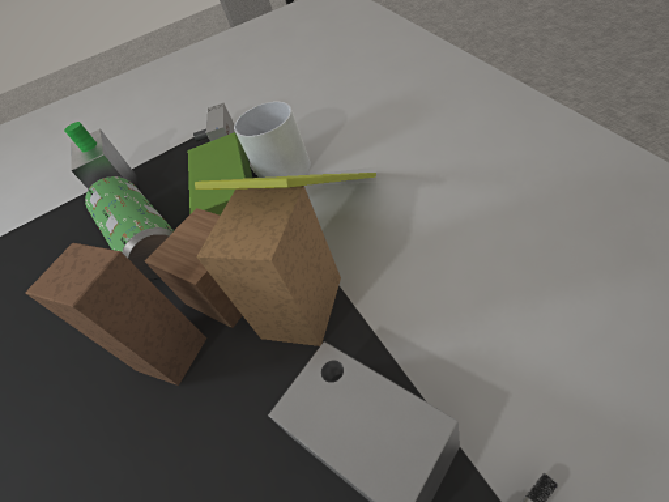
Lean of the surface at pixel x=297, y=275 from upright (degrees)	0
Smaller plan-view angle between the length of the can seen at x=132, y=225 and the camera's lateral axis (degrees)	50
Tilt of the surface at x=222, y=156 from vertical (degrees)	90
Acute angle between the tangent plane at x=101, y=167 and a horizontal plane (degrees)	90
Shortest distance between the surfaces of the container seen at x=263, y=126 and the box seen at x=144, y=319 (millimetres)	172
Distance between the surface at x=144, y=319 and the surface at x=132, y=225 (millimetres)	123
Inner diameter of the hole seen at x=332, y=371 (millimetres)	13
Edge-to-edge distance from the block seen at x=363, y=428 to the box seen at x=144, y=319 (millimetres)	100
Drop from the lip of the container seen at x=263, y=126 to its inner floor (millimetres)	62
